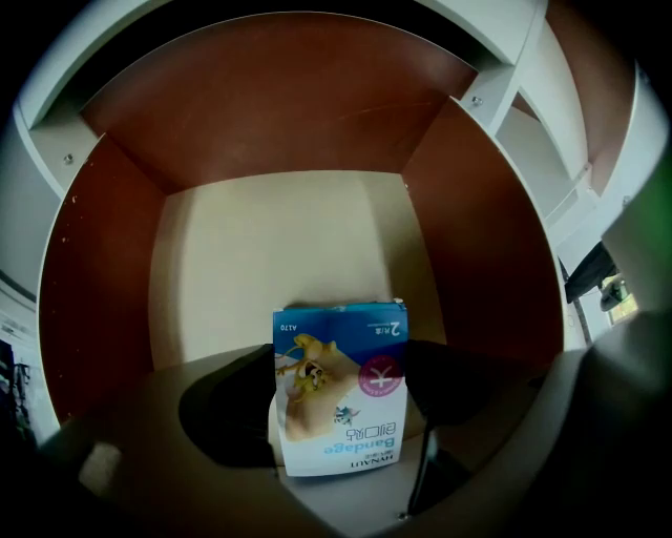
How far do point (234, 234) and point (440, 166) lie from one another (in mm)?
183

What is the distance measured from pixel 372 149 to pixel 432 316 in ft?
0.548

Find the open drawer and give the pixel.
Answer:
(486, 243)

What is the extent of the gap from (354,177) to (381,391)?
0.194 m

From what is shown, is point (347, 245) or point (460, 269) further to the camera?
point (347, 245)

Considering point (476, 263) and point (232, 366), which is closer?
point (232, 366)

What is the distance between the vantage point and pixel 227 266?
0.118 meters

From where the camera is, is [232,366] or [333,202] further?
[333,202]

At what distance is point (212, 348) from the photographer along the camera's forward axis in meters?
0.100

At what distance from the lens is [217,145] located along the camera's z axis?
94mm

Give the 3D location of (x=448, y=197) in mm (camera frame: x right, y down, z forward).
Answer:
(84, -54, 102)

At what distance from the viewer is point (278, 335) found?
0.102 m

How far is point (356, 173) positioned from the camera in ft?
0.512

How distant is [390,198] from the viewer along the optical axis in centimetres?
15.3

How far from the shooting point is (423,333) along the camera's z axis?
0.407 feet

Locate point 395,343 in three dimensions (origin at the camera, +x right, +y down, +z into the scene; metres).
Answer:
(0.040, 0.054, 0.102)

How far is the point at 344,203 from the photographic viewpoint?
0.146 m

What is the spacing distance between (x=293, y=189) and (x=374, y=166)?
8.9 cm
